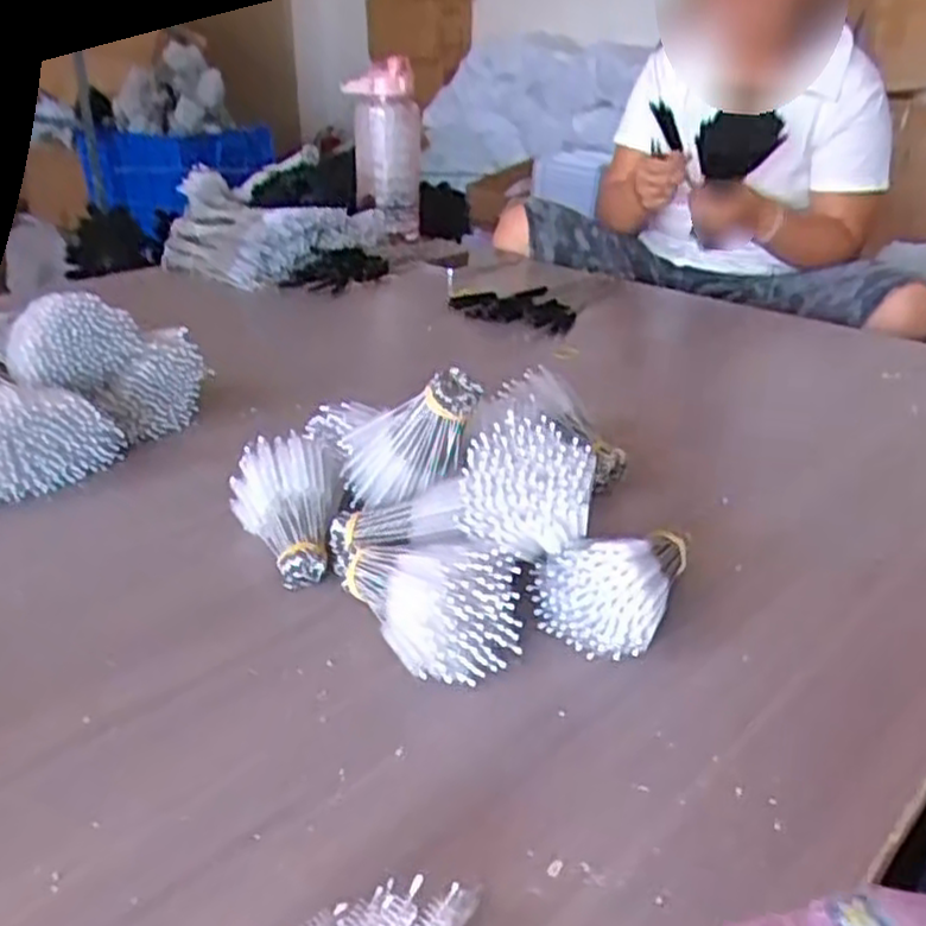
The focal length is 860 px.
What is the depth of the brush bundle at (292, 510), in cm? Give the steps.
Edges: (291, 431), (291, 590)
True span ≈ 11.1 cm
Span in the image = 590 − 431 = 159 px
Distance = focal length × true span ÷ span in the image = 860 × 11.1 ÷ 159 = 60.0 cm
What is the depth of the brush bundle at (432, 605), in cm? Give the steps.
Edges: (341, 581), (518, 581)
True span ≈ 10.6 cm
Span in the image = 518 − 341 = 177 px
Distance = focal length × true span ÷ span in the image = 860 × 10.6 ÷ 177 = 51.5 cm
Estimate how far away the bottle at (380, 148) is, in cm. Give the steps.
Edges: (388, 57), (412, 241)
True span ≈ 32.5 cm
Span in the image = √((412 − 388)² + (241 − 57)²) = 186 px
Distance = focal length × true span ÷ span in the image = 860 × 32.5 ÷ 186 = 150.3 cm
